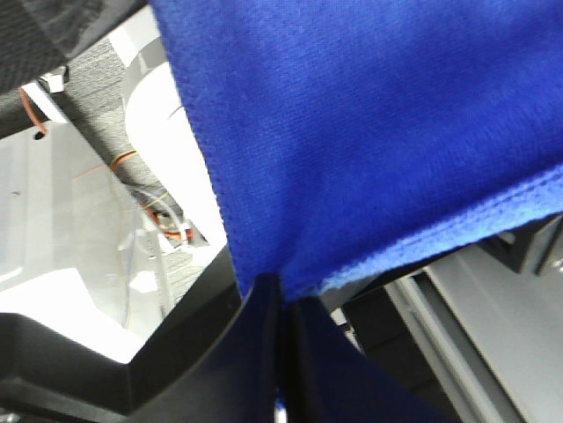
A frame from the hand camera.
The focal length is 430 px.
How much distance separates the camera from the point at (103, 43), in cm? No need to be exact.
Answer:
87cm
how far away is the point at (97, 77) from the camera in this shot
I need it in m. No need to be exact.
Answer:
0.91m
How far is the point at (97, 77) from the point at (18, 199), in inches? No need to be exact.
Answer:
13in
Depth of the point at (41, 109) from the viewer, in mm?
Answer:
842mm
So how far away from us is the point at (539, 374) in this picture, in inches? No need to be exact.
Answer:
11in
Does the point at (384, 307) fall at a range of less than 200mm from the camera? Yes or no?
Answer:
no
